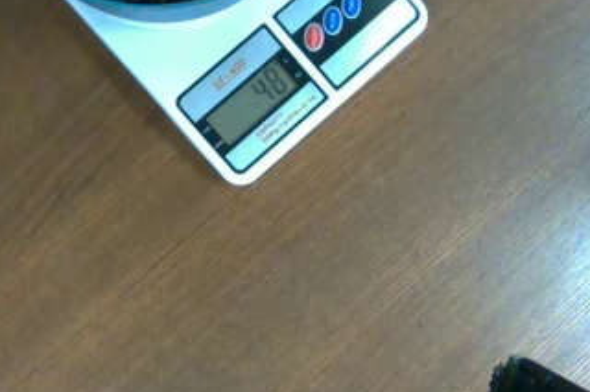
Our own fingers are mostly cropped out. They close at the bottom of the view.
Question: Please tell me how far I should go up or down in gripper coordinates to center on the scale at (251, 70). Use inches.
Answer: Shift 0.9 in down.

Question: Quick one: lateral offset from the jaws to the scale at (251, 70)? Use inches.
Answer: Should be 0.6 in to the right.

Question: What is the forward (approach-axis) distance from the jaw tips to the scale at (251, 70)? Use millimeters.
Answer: That'd be 256 mm.

